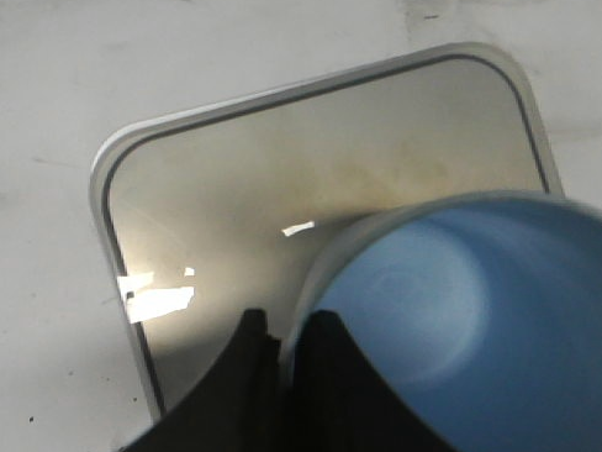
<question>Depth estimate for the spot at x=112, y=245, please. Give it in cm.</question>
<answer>It's roughly 17.8cm from the lens.</answer>
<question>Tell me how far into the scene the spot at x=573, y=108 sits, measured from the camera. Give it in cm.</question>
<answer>It's roughly 23.5cm from the lens.</answer>
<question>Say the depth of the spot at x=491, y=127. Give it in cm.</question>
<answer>Its depth is about 19.2cm.</answer>
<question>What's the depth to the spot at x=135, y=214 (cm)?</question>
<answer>17.8cm or so.</answer>
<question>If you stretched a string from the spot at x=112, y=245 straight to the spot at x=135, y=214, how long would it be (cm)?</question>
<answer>About 1.1cm, straight-line.</answer>
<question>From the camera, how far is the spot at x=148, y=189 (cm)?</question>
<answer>Close to 17.9cm.</answer>
